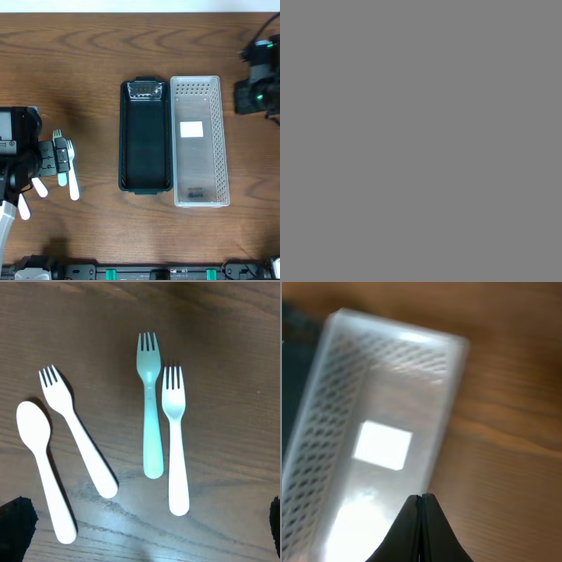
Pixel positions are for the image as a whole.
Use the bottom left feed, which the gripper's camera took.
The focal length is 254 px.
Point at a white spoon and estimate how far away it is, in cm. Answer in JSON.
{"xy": [43, 472], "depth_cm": 27.6}
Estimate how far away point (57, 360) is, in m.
0.279
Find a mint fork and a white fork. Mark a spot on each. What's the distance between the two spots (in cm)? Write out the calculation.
Mint fork: pixel (148, 415), depth ≈ 27.9 cm
White fork: pixel (176, 444), depth ≈ 27.8 cm
Gap across the image ≈ 4.5 cm
Depth gap = 27.9 − 27.8 = 0.1 cm
Straight-line distance = √(gap across the image² + depth gap²) = √(4.5² + 0.1²) = 4.5 cm
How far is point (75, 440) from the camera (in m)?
0.280
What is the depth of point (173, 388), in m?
0.277
